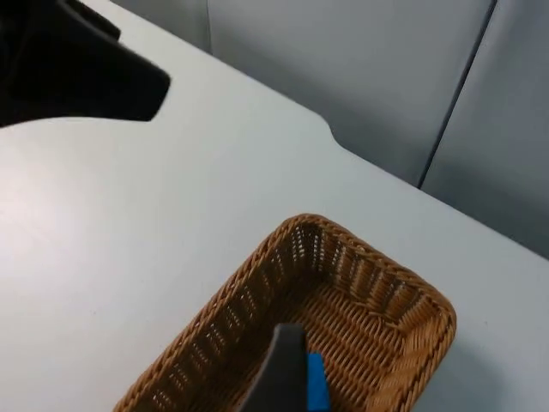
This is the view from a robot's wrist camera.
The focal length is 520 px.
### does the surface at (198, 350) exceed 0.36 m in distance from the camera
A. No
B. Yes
B. Yes

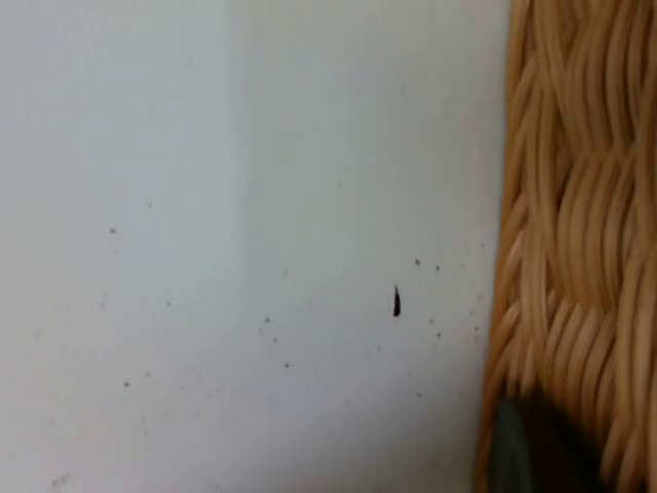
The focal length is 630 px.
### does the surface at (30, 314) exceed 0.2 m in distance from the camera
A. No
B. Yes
A. No

